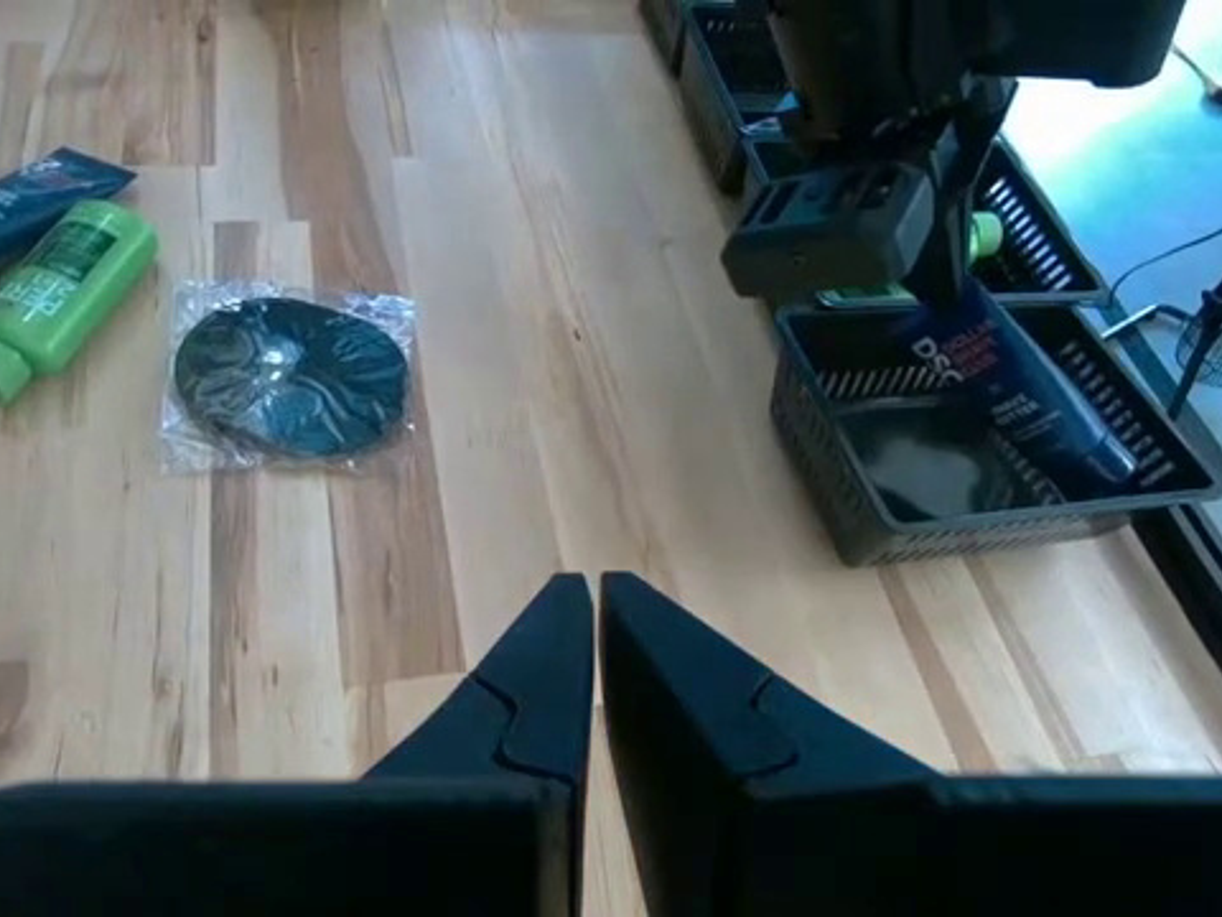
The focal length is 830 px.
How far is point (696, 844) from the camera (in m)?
0.067
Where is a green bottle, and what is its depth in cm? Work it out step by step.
Position in the image: (52, 301)
Endpoints: (13, 268), (91, 333)
Apparent size = √((91 - 13)² + (333 - 268)²) = 102 px
Physical size ≈ 4.0 cm
Depth = focal length × physical size / apparent size = 830 × 4.0 / 102 = 32.5 cm
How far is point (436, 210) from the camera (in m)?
0.419
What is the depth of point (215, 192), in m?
0.400
